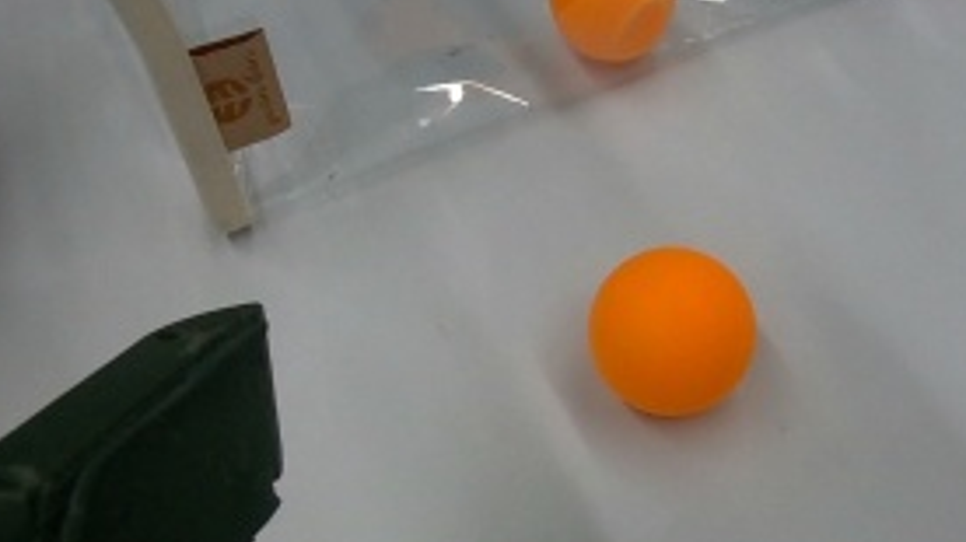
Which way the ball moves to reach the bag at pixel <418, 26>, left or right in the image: left.
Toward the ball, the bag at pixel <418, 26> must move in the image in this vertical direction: down.
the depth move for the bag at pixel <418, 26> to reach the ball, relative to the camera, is closer
